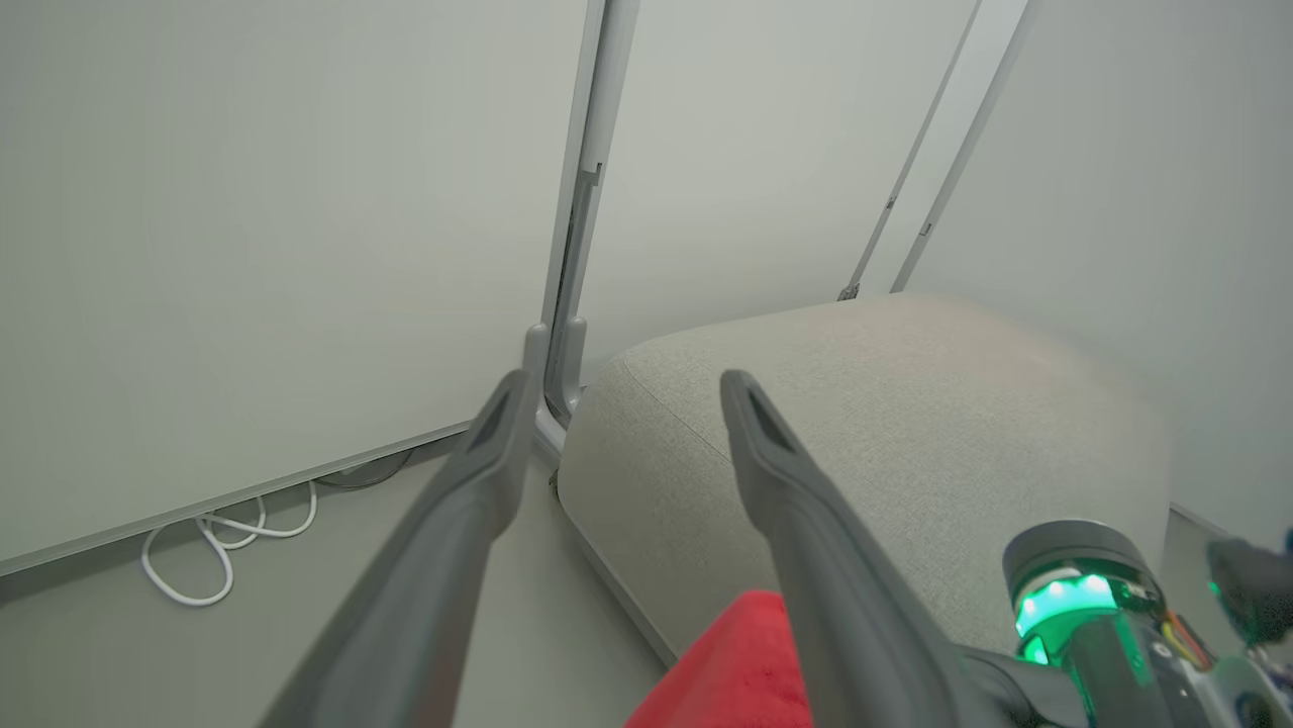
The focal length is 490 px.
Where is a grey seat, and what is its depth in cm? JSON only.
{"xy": [981, 436], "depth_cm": 53.1}
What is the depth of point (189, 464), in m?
0.552
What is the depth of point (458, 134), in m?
0.579
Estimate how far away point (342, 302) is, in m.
0.584
